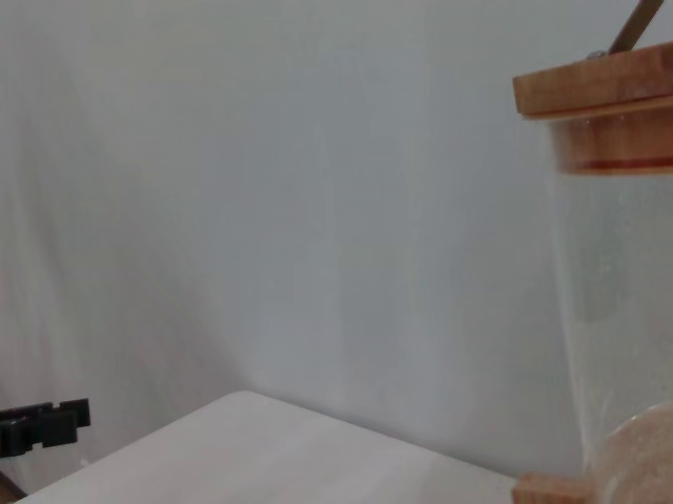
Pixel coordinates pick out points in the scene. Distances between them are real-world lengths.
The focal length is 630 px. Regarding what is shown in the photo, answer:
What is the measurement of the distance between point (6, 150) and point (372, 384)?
83.9 cm

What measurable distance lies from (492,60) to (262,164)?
284 millimetres

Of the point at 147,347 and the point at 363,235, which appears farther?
the point at 147,347

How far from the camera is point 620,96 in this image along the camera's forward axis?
16.5cm

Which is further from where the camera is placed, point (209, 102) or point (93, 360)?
point (93, 360)

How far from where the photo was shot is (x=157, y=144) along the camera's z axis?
30.67 inches

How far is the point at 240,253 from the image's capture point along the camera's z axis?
0.729 meters

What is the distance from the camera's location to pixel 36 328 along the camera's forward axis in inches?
51.20

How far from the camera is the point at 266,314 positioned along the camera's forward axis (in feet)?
2.397

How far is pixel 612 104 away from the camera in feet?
0.550

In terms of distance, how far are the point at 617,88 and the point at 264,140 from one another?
1.645 ft

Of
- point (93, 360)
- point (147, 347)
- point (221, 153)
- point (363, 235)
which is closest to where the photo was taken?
point (363, 235)

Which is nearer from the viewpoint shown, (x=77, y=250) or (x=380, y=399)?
(x=380, y=399)

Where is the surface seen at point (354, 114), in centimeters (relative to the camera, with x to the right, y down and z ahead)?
(1.0, -11.9, 54.4)

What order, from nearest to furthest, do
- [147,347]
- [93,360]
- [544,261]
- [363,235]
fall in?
[544,261]
[363,235]
[147,347]
[93,360]

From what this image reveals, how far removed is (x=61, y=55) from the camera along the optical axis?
87.7 cm

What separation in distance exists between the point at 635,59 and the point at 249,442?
609 millimetres

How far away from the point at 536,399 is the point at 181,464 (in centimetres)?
37.5

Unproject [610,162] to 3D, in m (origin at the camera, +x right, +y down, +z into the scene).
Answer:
(0.077, -0.026, 0.184)

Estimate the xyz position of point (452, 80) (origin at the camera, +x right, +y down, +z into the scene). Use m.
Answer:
(0.080, -0.127, 0.468)

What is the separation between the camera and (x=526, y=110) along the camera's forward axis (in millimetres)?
205

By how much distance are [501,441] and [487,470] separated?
0.107 feet

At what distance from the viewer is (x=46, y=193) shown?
1.058m
